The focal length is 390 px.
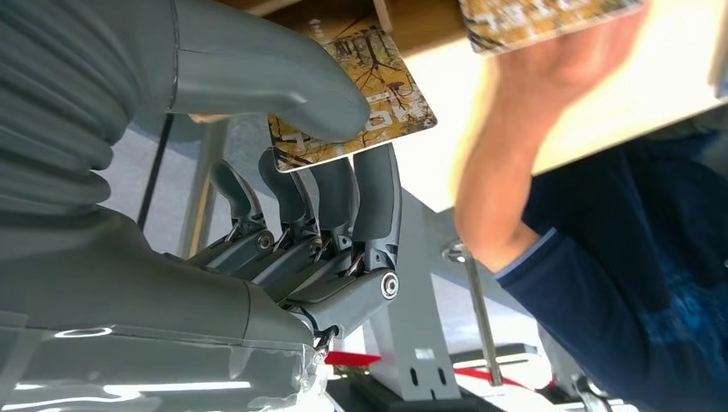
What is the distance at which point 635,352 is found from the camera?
40.8 centimetres

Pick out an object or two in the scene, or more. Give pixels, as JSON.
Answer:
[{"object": "gold-and-brown patterned card", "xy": [379, 106]}]

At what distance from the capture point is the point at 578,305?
414 mm

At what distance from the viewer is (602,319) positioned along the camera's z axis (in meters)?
0.411
